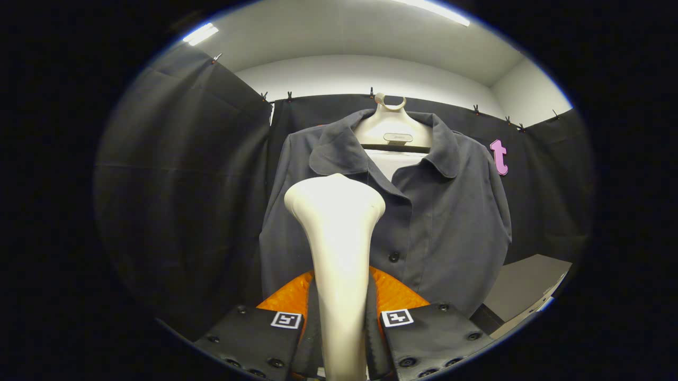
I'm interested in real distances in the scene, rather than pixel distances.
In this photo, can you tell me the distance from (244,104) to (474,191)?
3.999 ft

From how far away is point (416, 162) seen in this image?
260 millimetres

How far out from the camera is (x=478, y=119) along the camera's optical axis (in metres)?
0.895

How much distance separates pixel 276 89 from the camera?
1437 mm

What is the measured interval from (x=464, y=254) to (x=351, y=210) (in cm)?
24.3

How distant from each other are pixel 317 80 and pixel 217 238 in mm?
1789

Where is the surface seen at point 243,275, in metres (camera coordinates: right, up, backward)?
(-0.547, -0.488, -0.734)

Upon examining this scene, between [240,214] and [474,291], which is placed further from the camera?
[240,214]

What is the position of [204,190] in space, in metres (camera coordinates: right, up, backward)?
(-0.594, 0.033, -0.564)

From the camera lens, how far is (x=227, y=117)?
678 millimetres

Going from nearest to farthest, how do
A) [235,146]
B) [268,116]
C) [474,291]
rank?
1. [474,291]
2. [235,146]
3. [268,116]

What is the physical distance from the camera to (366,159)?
0.844 feet

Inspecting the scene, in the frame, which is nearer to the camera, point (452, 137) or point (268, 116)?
point (452, 137)

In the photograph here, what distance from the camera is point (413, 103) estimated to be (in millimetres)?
985

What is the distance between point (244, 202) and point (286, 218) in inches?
29.91

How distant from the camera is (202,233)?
521mm

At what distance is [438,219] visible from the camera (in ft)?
0.789

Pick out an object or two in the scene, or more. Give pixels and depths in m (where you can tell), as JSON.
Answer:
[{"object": "grey tabletop", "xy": [529, 280]}, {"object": "cream-white garment steamer", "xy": [336, 222], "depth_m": 0.122}, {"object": "dark grey button-up shirt", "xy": [450, 222], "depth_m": 0.239}, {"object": "pale hanger", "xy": [392, 129]}]
